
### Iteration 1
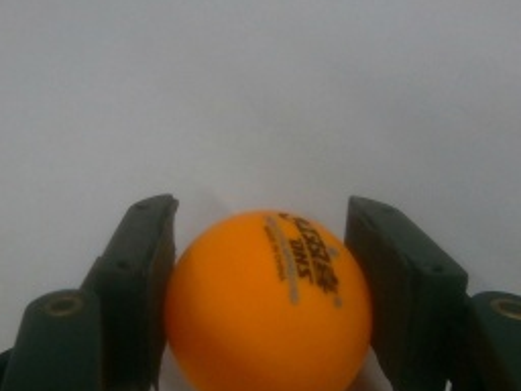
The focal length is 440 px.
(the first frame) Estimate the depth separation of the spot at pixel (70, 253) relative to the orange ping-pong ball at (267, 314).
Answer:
2.2 inches.
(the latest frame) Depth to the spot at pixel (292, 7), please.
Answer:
6.2 inches.

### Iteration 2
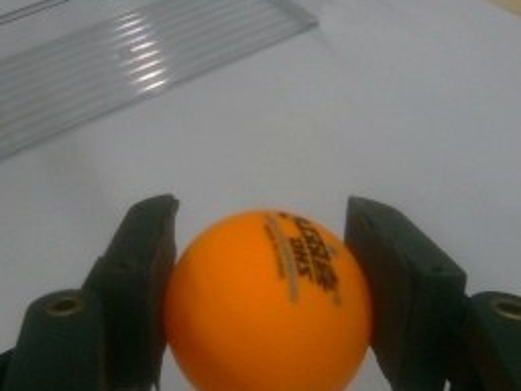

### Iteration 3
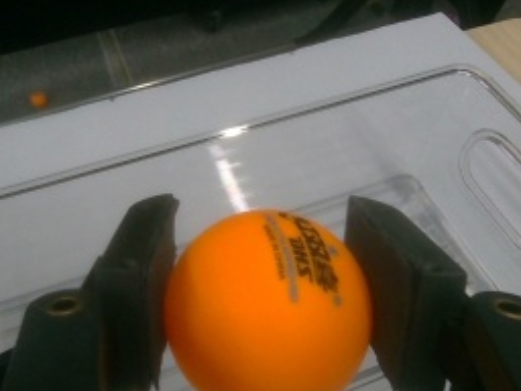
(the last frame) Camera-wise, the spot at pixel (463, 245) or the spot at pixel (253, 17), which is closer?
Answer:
The spot at pixel (463, 245).

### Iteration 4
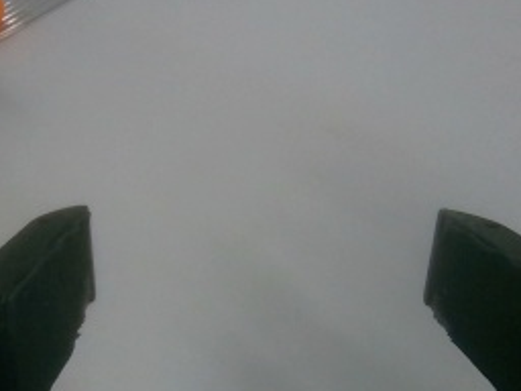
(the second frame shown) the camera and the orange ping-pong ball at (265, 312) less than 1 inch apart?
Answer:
Nope.
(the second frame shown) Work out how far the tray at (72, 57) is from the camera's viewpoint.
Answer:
11.0 inches.
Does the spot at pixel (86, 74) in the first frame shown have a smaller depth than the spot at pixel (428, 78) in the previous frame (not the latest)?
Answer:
Yep.
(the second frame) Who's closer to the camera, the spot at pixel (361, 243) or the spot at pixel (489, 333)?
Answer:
The spot at pixel (489, 333).
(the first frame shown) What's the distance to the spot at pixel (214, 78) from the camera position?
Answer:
5.6 inches.
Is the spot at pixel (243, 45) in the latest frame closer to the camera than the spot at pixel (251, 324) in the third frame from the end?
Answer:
Nope.
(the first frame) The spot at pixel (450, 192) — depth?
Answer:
4.9 inches.
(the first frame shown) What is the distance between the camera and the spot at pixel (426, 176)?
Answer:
5.0 inches.
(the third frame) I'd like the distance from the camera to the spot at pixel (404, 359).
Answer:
3.0 inches.
